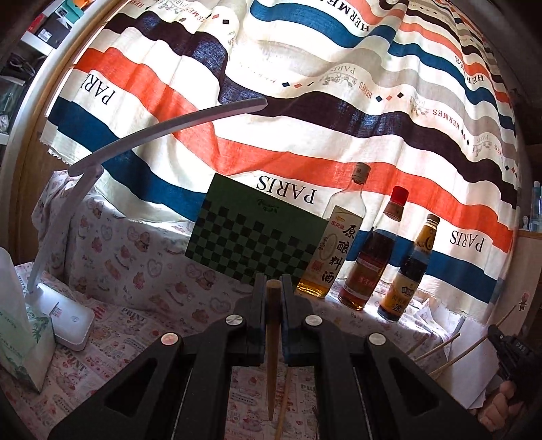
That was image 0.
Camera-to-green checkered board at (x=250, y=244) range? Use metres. 0.287
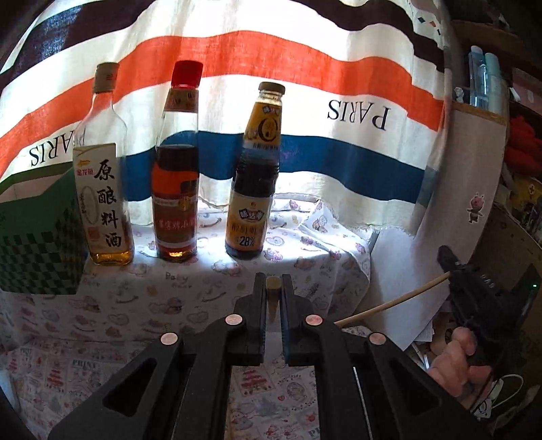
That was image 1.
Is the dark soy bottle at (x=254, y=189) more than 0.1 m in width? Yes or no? No.
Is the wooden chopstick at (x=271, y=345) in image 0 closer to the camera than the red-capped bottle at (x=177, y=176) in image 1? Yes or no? Yes.
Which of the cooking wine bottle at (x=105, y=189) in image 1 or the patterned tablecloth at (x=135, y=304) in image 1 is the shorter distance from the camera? cooking wine bottle
